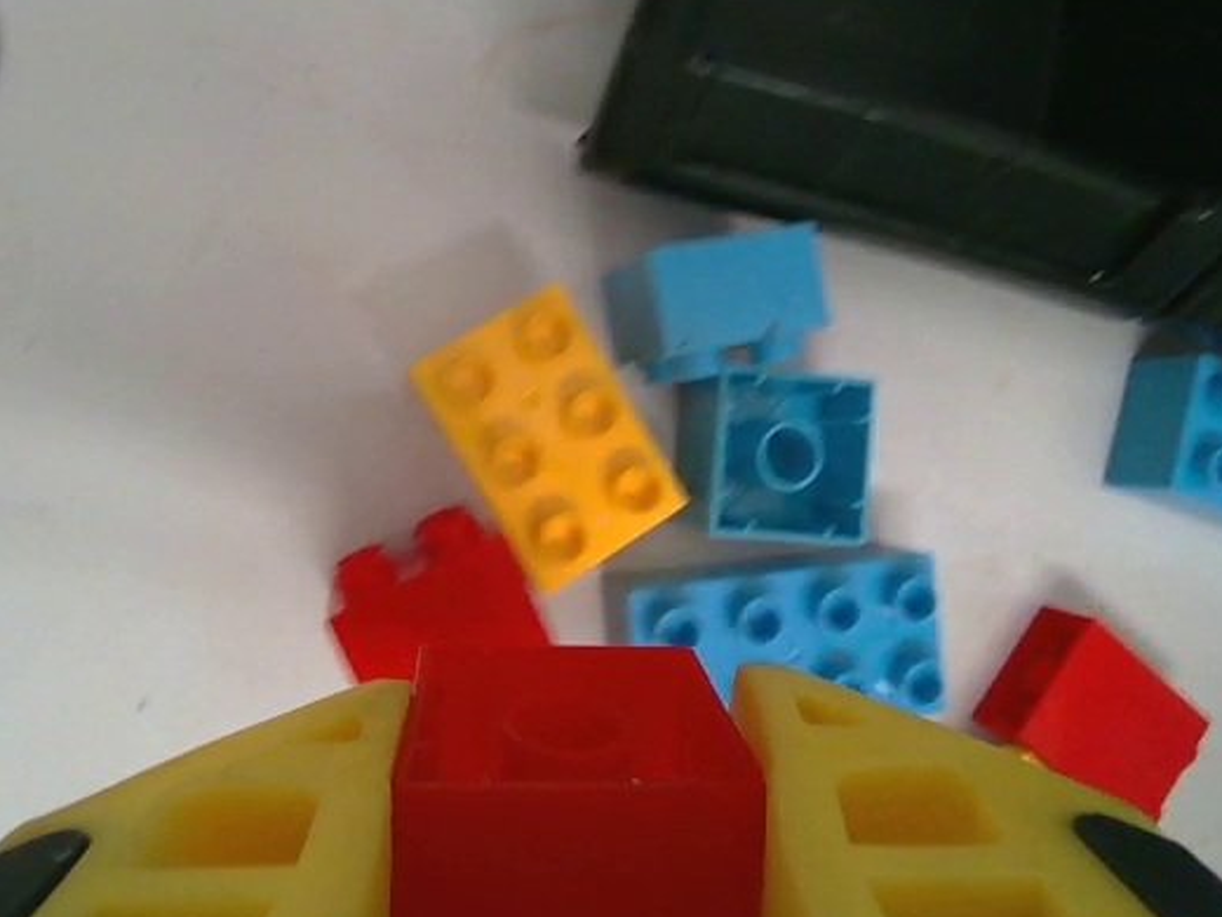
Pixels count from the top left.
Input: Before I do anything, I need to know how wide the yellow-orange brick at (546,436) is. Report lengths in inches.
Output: I'd estimate 1.2 inches.
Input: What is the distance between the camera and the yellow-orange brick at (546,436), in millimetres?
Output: Looks like 165 millimetres.
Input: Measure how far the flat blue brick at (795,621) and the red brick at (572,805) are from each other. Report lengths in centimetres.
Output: Best guess: 11.7 centimetres.
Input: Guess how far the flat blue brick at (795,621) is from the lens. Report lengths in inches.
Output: It's about 6.8 inches away.
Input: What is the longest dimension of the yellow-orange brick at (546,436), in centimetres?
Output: That's around 4.8 centimetres.
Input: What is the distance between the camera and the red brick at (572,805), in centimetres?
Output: It's 6.6 centimetres away.
